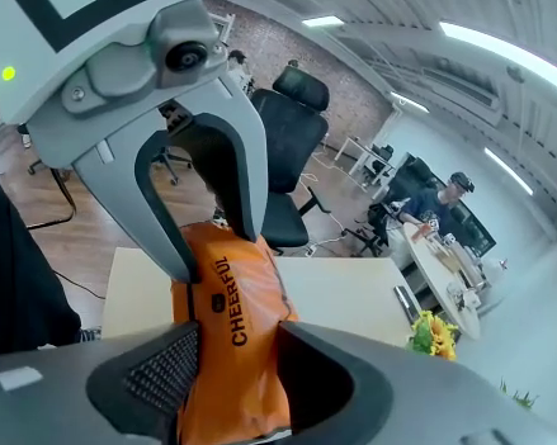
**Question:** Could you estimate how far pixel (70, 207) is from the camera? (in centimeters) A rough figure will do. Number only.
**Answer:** 86

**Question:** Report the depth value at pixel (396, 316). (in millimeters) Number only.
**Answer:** 548

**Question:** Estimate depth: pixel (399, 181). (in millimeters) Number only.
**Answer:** 1774

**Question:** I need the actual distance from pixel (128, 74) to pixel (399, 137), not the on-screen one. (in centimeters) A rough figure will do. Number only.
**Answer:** 582

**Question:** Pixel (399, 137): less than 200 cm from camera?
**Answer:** No

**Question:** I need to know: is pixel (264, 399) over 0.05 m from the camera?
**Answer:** Yes

